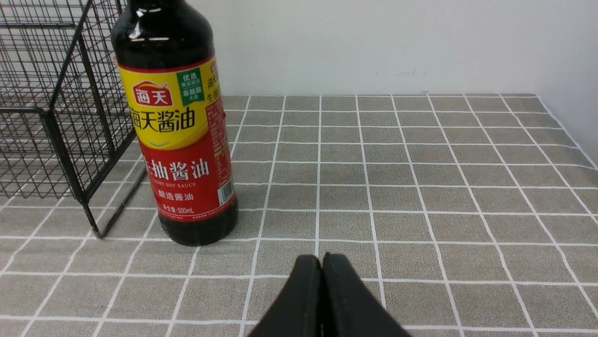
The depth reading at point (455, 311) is thirty centimetres.
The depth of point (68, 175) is thirty-two centimetres.
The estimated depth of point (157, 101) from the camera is twenty-five centimetres.
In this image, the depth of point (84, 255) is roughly thirty-five centimetres.
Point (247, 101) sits fifty-eight centimetres from the camera.
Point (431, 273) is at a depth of thirty-three centimetres.
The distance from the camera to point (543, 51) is fifty-five centimetres.
